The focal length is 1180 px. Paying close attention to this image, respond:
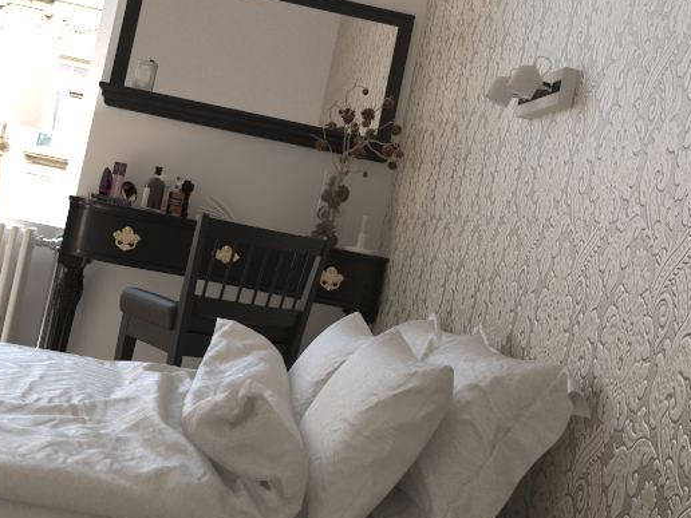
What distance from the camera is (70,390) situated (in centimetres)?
234

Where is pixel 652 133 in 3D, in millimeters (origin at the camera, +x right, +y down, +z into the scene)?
(450, -184, 1709)

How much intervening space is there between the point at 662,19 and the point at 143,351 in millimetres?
2970

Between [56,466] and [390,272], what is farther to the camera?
[390,272]

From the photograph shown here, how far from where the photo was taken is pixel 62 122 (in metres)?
4.56

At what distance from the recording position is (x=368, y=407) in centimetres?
180

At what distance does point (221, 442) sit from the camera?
1741mm

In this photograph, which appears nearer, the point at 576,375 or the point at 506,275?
the point at 576,375

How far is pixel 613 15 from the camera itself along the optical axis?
2.00 meters

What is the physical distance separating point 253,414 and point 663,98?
2.46 ft

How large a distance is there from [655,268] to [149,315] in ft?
7.00

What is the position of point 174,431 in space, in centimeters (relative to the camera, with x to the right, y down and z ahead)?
(-27, 27, 188)

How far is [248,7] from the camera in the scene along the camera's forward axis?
14.3 ft

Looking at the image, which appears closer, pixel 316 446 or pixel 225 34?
pixel 316 446

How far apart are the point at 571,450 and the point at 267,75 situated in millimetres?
2797

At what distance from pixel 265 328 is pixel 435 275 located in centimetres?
64

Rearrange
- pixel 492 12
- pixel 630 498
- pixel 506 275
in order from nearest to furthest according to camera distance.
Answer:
pixel 630 498, pixel 506 275, pixel 492 12

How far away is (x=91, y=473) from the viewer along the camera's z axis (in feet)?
5.62

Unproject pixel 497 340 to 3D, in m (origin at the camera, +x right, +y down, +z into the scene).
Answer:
(0.31, 0.16, 2.39)

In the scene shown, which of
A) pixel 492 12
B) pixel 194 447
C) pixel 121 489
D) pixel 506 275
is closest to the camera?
pixel 121 489

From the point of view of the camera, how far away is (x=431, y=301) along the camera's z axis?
10.4ft

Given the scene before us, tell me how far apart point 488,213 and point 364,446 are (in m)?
1.04

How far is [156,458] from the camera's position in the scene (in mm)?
1840
